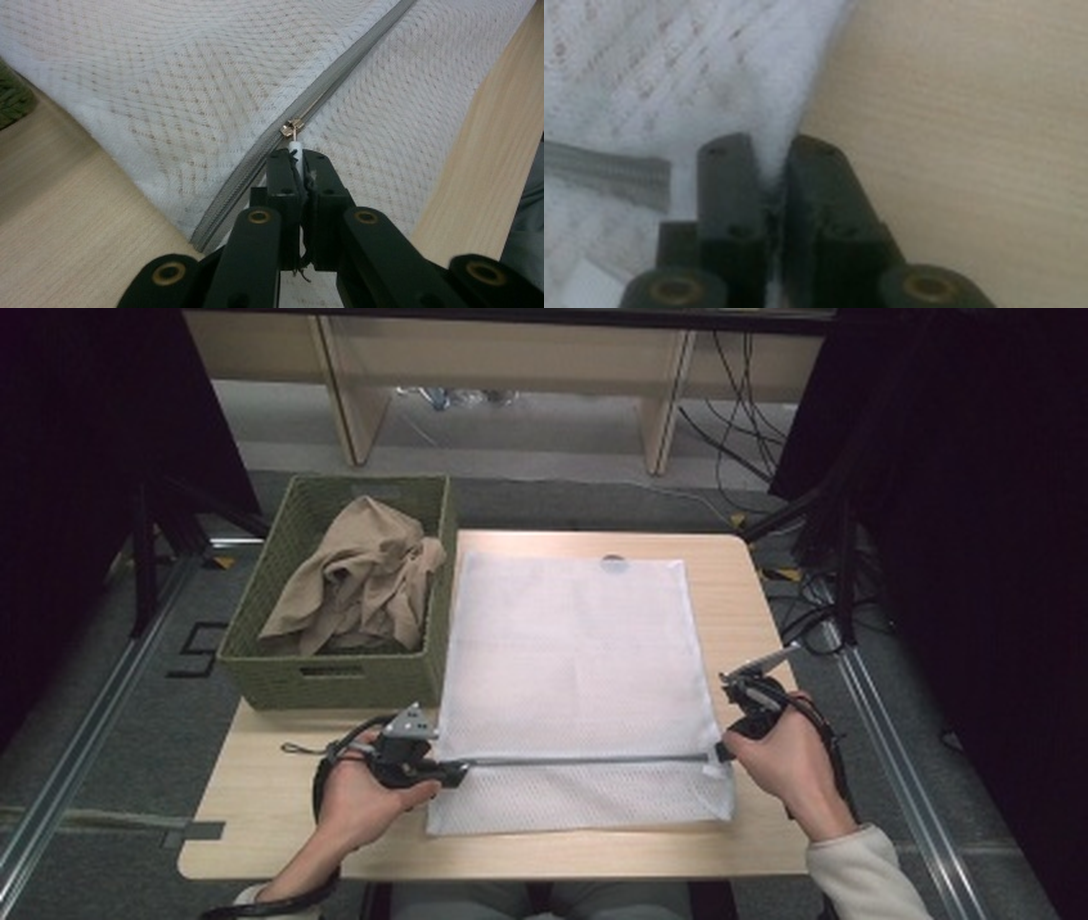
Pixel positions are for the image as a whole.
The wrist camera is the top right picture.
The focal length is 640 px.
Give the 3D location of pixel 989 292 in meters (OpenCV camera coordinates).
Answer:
(0.041, 0.033, 0.164)

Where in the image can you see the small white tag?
(589, 292)

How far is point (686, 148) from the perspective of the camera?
0.393 feet

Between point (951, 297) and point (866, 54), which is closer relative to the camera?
point (951, 297)

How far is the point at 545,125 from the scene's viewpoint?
0.397ft

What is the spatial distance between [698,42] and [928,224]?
0.076 meters

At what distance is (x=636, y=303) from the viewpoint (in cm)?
6.6

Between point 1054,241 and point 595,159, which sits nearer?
point 595,159

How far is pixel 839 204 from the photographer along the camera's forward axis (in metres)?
0.086

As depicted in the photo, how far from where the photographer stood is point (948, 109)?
0.158 m

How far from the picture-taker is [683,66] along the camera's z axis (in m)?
0.116

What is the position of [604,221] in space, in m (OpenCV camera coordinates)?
(-0.044, 0.014, 0.127)

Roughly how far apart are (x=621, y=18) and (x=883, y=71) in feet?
0.212

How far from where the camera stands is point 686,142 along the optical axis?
0.119 m

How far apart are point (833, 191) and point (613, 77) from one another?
53mm

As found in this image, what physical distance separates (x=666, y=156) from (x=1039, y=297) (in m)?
0.098

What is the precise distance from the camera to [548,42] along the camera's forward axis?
4.60 inches

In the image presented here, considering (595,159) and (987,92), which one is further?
(987,92)
